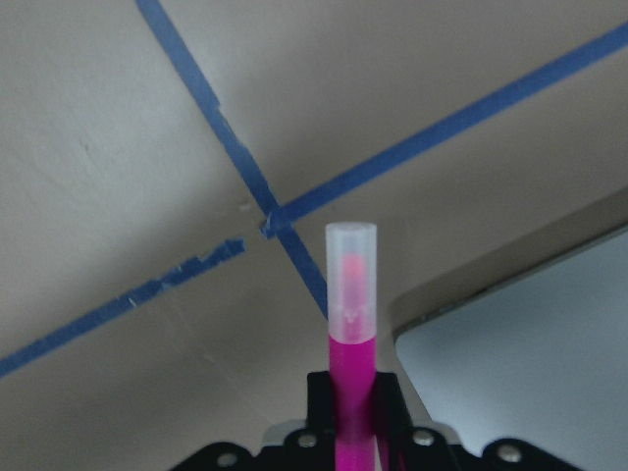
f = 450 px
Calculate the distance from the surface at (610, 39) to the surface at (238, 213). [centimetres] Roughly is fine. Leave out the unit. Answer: 19
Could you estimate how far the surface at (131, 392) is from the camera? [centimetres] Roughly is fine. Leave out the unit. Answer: 26
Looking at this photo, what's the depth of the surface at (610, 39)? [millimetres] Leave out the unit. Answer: 204
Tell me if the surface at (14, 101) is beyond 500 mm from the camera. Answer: No
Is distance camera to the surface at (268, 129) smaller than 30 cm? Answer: Yes
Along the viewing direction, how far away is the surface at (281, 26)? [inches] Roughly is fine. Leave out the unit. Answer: 8
